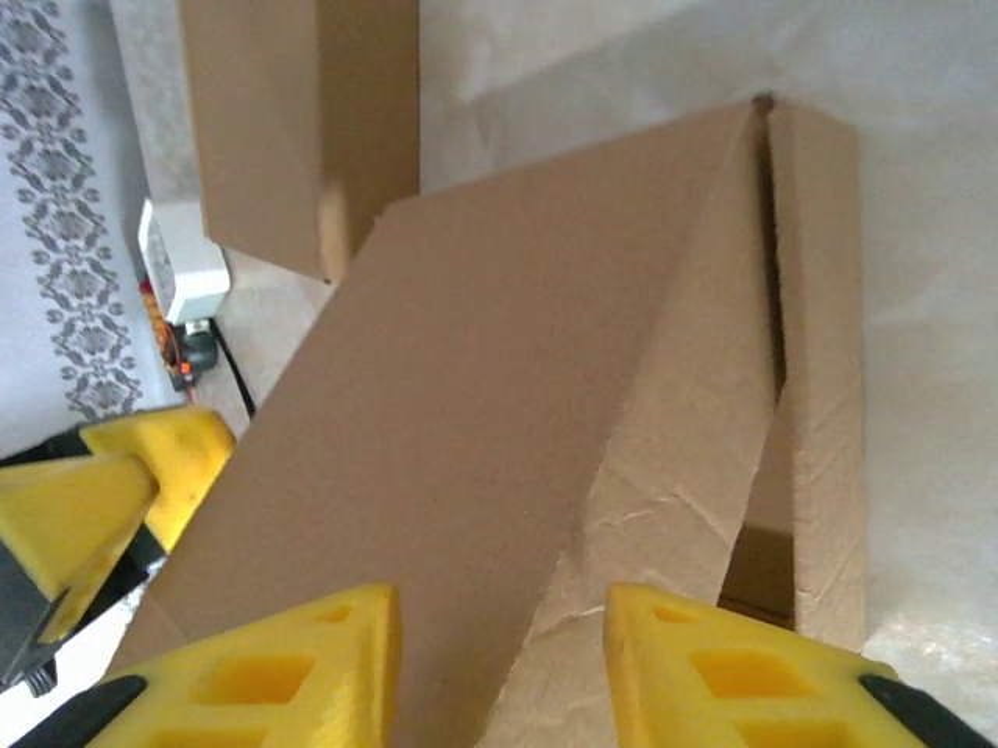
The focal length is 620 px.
gripper axis vs the brown cardboard box @ (518, 419): inside 2.7 centimeters?
Yep

Report the distance the brown cardboard box @ (518, 419) lies ahead of the fingertips along the gripper's heading. Answer in cm.
Approx. 3.5 centimeters

